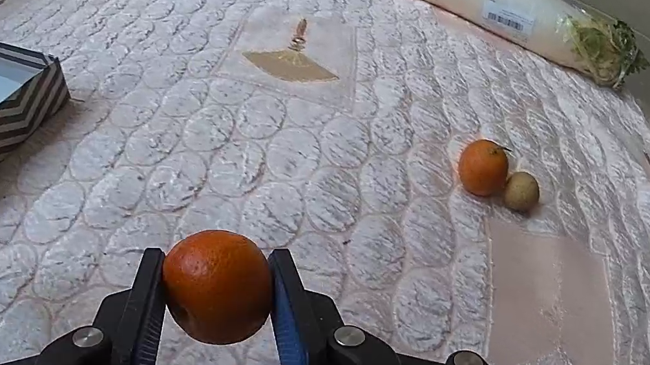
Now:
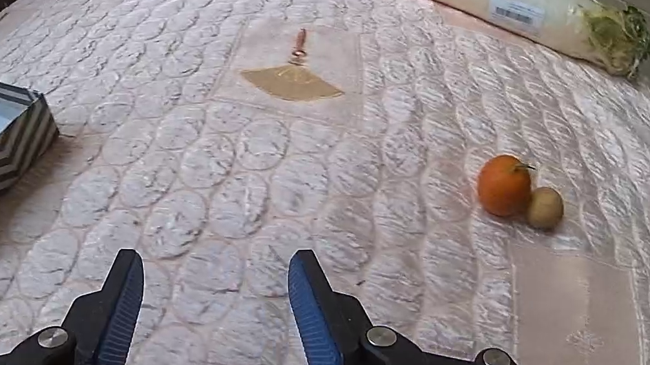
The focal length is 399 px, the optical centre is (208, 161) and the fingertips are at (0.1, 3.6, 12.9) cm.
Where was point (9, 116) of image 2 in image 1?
[22, 78]
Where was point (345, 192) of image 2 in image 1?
[335, 163]
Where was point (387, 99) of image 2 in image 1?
[378, 86]
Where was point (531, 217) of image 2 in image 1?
[508, 198]
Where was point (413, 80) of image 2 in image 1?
[404, 71]
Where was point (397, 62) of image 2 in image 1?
[390, 55]
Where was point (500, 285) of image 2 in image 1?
[477, 256]
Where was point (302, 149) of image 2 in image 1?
[296, 123]
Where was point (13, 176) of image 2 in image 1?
[24, 132]
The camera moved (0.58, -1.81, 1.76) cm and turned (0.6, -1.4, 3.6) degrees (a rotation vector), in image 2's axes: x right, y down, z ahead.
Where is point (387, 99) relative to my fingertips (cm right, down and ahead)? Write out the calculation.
Same point in image 1: (378, 86)
Lens distortion: too large to triangulate
Depth: about 25.5 cm
Right of the camera: about 12.4 cm
Down from the camera: about -4.3 cm
Offset = (right, down, depth) - fingertips = (12.4, -4.3, 25.5) - (0.1, 3.6, 12.9) = (12.3, -7.9, 12.6) cm
Between the fingers? no
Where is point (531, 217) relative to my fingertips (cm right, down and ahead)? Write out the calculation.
Same point in image 1: (508, 198)
Lens distortion: too large to triangulate
Depth: about 16.3 cm
Right of the camera: about 17.6 cm
Down from the camera: about 3.1 cm
Offset = (right, down, depth) - fingertips = (17.6, 3.1, 16.3) - (0.1, 3.6, 12.9) = (17.5, -0.5, 3.4) cm
Between the fingers? no
